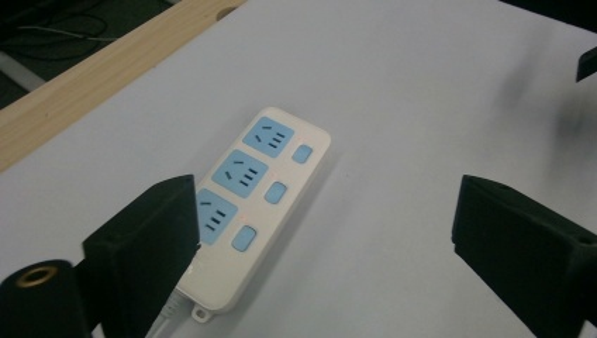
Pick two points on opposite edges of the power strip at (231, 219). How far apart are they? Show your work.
Real size ≈ 16.3 cm
Opposite edges: (187, 295), (293, 117)
Size in pixels = √((293 − 187)² + (295 − 117)²) = 207 px
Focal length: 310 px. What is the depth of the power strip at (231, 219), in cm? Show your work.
Distance from the camera = focal length × real size ÷ size in pixels = 310 × 16.3 ÷ 207 = 24.4 cm
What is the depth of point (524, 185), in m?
0.29
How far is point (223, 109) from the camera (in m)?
0.31
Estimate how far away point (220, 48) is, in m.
0.36
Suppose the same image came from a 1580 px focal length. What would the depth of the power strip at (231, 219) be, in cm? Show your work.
Distance from the camera = focal length × real size ÷ size in pixels = 1580 × 16.3 ÷ 207 = 124.4 cm
